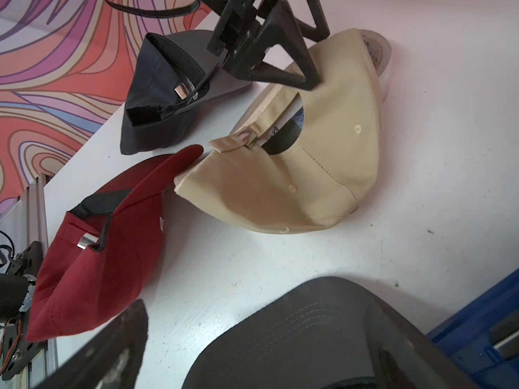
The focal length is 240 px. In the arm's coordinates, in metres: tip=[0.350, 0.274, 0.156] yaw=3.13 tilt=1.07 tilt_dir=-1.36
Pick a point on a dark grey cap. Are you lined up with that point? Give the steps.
Dark grey cap: at (297, 325)
Where the gripper would land, going straight down: (317, 326)
Offset right in the picture ≈ -0.017 m
Offset up in the picture ≈ 0.001 m
Picture right, in the arm's axes = (cos(yaw), sin(yaw)) = (cos(3.13), sin(3.13)) = (-1.000, 0.012)
Picture up, in the arm's axes = (-sin(yaw), cos(yaw)) = (-0.012, -1.000)
Move = offset right × picture right + offset up × picture up = -0.017 × (-1.000, 0.012) + 0.001 × (-0.012, -1.000) = (0.017, -0.001) m
Target = tip + move = (0.350, 0.274) + (0.017, -0.001) = (0.367, 0.273) m
Distance to move = √(0.017² + (-0.001)²) = 0.017 m
Lined up (within 0.02 m)? 0.017 < 0.02, so yes
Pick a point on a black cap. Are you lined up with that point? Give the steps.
Black cap: at (158, 112)
Where the gripper would land, going straight down: (317, 326)
Offset right in the picture ≈ -0.202 m
Offset up in the picture ≈ 0.264 m
Picture right, in the arm's axes = (cos(yaw), sin(yaw)) = (cos(3.13), sin(3.13)) = (-1.000, 0.012)
Picture up, in the arm's axes = (-sin(yaw), cos(yaw)) = (-0.012, -1.000)
Move = offset right × picture right + offset up × picture up = -0.202 × (-1.000, 0.012) + 0.264 × (-0.012, -1.000) = (0.199, -0.266) m
Target = tip + move = (0.350, 0.274) + (0.199, -0.266) = (0.549, 0.008) m
Distance to move = √(0.199² + (-0.266)²) = 0.332 m
Lined up (within 0.02 m)? 0.332 ≥ 0.02, so no
